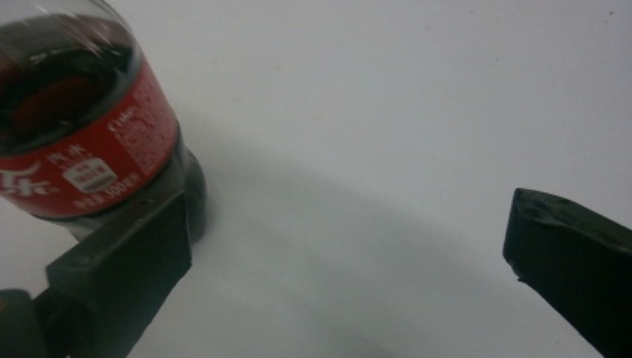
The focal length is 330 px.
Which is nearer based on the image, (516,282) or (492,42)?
(516,282)

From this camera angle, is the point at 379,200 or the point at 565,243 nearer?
the point at 565,243

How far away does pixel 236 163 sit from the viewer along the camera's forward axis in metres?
0.200

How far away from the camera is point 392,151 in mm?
208

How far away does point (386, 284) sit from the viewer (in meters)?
0.165

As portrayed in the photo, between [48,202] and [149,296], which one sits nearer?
[149,296]

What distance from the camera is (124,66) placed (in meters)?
0.102

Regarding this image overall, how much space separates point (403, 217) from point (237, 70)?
6.31 inches

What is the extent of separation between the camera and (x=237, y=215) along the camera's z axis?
0.182 m

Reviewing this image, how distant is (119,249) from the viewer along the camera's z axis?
0.200 feet

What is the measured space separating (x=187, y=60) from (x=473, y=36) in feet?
0.777

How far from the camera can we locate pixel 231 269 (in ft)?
0.547

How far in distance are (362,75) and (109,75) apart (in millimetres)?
182

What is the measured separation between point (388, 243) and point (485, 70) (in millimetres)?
170

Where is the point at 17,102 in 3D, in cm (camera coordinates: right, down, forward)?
(-8.0, -2.0, 8.6)

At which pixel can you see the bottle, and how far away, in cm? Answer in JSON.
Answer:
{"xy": [82, 118], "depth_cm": 9.4}

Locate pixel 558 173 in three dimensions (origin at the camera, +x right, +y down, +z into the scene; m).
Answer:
(0.154, -0.003, 0.204)

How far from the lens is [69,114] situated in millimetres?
92
